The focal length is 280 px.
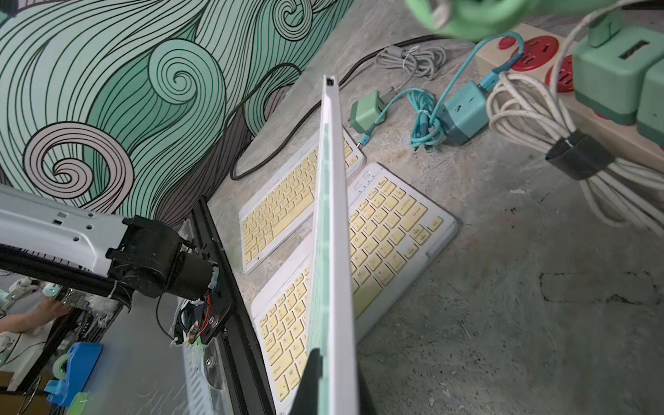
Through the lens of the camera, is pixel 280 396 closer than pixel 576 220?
No

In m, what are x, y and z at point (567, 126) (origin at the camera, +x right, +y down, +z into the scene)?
(0.155, -0.050, 0.185)

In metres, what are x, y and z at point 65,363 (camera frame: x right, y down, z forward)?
(-0.592, 0.322, 0.609)

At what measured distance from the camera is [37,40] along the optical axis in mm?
458

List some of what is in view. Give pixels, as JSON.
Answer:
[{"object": "keyboard", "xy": [331, 219]}]

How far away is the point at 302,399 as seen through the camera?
0.072 m

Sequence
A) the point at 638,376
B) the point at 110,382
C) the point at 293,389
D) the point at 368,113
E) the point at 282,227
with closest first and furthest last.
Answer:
the point at 638,376 → the point at 293,389 → the point at 368,113 → the point at 282,227 → the point at 110,382

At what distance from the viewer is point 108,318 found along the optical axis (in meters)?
0.707

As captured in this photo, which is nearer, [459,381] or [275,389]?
[459,381]

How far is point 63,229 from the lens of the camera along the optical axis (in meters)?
0.327

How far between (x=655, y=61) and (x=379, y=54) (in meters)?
0.356

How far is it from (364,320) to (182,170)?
569 mm

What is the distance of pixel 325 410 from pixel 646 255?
22.6cm

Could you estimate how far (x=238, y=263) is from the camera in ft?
1.485

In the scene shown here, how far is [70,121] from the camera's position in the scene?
0.514 metres

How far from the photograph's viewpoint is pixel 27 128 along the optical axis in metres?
0.486

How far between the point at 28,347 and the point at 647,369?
140.4 centimetres

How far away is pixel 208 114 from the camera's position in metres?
0.632
